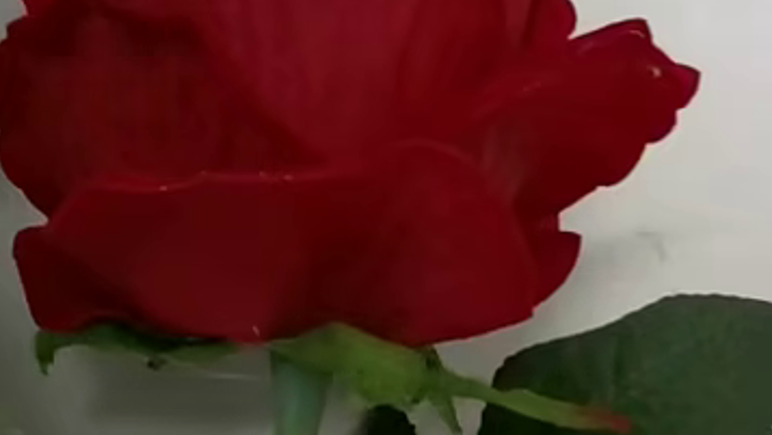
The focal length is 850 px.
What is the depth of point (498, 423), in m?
0.131
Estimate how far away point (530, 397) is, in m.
0.120
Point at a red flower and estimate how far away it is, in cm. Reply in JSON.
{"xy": [247, 78], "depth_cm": 8.5}
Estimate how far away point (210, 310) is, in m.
0.096
